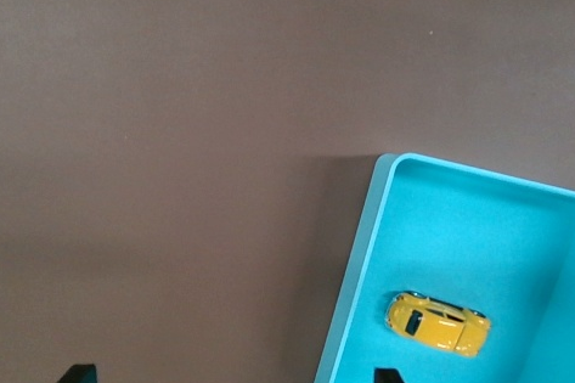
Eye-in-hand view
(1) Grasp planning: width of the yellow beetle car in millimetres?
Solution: 47
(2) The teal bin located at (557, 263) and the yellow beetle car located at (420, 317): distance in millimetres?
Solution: 158
